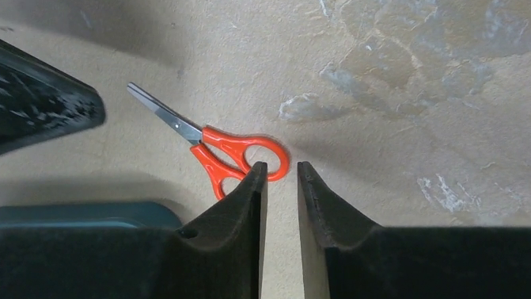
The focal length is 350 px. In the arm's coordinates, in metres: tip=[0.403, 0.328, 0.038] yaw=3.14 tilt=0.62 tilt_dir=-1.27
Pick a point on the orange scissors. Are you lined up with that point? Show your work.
Orange scissors: pixel (233, 144)
Spot straight below the gripper: (291, 150)
Offset right in the image: about -0.029 m
Offset up in the image: about 0.001 m
Image right, in the arm's axes = (cos(yaw), sin(yaw)) = (cos(3.14), sin(3.14)) = (-1.000, 0.002)
Image up, in the arm's axes = (-sin(yaw), cos(yaw)) = (-0.002, -1.000)
Move = offset right * image right + offset up * image up = -0.029 * (-1.000, 0.002) + 0.001 * (-0.002, -1.000) = (0.029, -0.001) m
Target = tip + move = (0.403, 0.328) + (0.029, -0.001) = (0.432, 0.327) m
Length of the move = sqrt(0.029^2 + (-0.001)^2) = 0.029 m
Lined up (within 0.02 m)? 0.029 >= 0.02, so no
